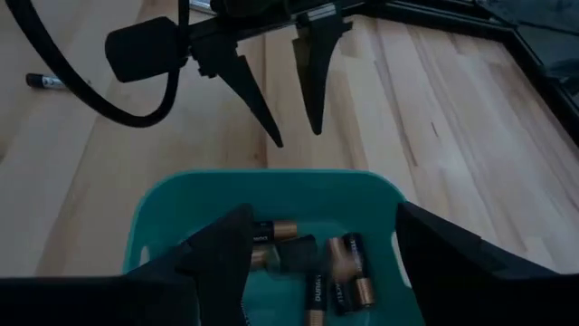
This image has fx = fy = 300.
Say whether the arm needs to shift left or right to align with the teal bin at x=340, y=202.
right
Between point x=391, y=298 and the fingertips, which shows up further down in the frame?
point x=391, y=298
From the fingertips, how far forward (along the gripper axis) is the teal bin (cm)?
~8.7 centimetres
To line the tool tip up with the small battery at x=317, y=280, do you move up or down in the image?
down
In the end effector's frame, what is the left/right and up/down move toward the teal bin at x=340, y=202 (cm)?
right 2.3 centimetres, down 4.1 centimetres
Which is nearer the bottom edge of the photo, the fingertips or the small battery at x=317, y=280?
the small battery at x=317, y=280
